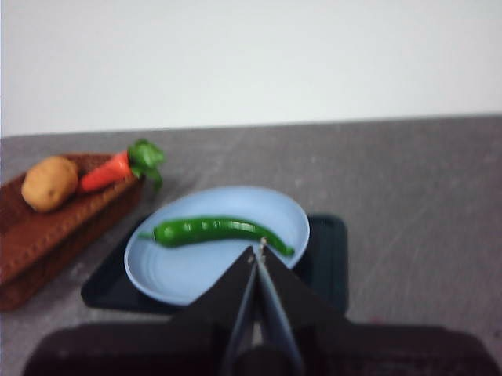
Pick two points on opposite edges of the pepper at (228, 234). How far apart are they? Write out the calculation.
True size ≈ 14.4 cm
Edge pixels: (153, 228), (279, 238)
Size in pixels = √((279 − 153)² + (238 − 228)²) = 126 px
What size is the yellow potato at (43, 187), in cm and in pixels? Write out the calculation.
True size ≈ 7.9 cm
Edge pixels: (28, 203), (70, 161)
Size in pixels = √((70 − 28)² + (203 − 161)²) = 59 px
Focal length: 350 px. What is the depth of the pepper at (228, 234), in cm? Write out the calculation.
Distance from the camera = focal length × true size / size in pixels = 350 × 14.4 / 126 = 40.0 cm
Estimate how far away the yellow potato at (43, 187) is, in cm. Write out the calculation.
Distance from the camera = focal length × true size / size in pixels = 350 × 7.9 / 59 = 46.9 cm
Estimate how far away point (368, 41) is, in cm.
64.5
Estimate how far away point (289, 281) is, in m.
0.10
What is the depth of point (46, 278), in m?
0.38
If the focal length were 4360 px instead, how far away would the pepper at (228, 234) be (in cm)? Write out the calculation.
Distance from the camera = focal length × true size / size in pixels = 4360 × 14.4 / 126 = 498.3 cm
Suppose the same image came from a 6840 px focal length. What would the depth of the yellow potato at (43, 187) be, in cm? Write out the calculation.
Distance from the camera = focal length × true size / size in pixels = 6840 × 7.9 / 59 = 915.9 cm
